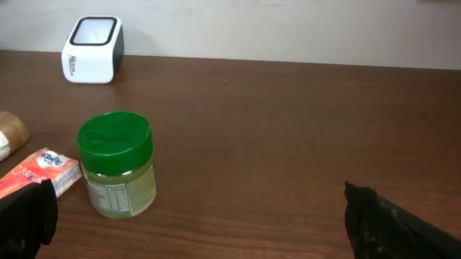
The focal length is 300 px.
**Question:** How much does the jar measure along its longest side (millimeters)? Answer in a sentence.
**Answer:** That's around 100 mm.

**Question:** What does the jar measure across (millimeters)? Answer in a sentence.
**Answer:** I'd say 62 mm.

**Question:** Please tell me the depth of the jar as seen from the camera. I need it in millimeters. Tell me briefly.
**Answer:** Roughly 257 mm from the viewpoint.

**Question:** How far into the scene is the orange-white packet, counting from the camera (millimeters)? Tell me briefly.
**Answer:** Somewhere near 313 mm.

